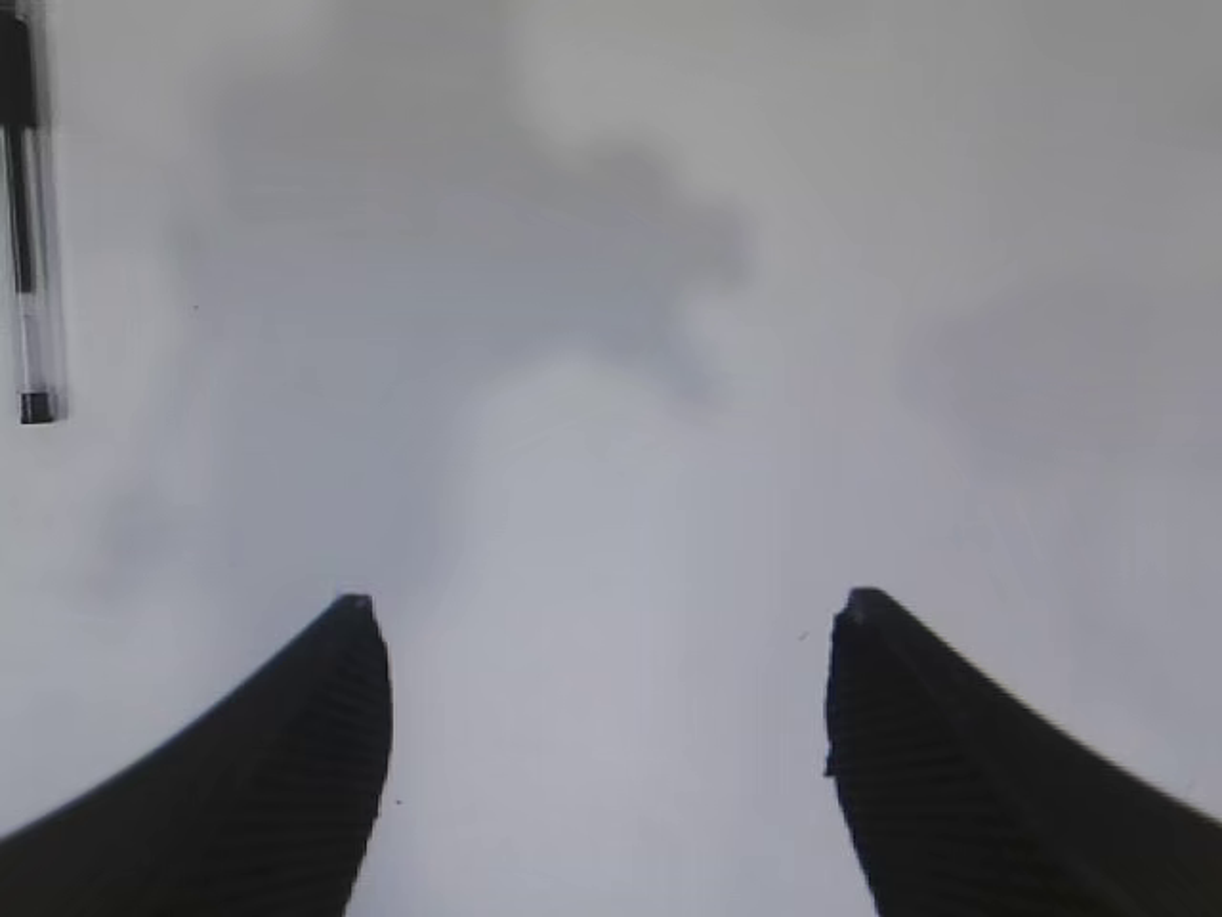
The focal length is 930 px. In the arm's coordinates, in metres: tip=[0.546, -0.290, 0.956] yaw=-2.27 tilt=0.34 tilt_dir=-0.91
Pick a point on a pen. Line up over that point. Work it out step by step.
Pen: at (27, 277)
Spot straight below the gripper: (556, 454)
Error right in the picture ≈ -0.149 m
Error up in the picture ≈ 0.051 m
Picture right, in the arm's axes = (cos(yaw), sin(yaw)) = (cos(-2.27), sin(-2.27)) = (-0.644, -0.765)
Picture up, in the arm's axes = (-sin(yaw), cos(yaw)) = (0.765, -0.644)
Move = error right * picture right + error up * picture up = -0.149 * (-0.644, -0.765) + 0.051 * (0.765, -0.644) = (0.135, 0.081) m
Goal = tip + move = (0.546, -0.290) + (0.135, 0.081) = (0.681, -0.209) m
Distance to move = sqrt(0.135^2 + 0.081^2) = 0.157 m
Lined up before moving (within 0.02 m)? 0.157 >= 0.02, so no
